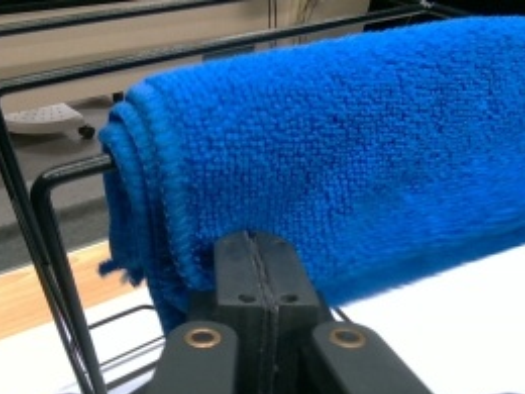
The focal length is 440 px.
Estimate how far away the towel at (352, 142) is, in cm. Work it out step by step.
Real size ~ 6.6 cm
Opposite edges: (335, 40), (379, 291)
Size in the image = sqrt((379 - 335)**2 + (291 - 40)**2) = 255 px
Distance = focal length * real size / size in the image = 440 * 6.6 / 255 = 11.4 cm
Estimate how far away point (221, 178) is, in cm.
9.5
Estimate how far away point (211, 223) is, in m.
0.099
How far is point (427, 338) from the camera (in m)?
0.384
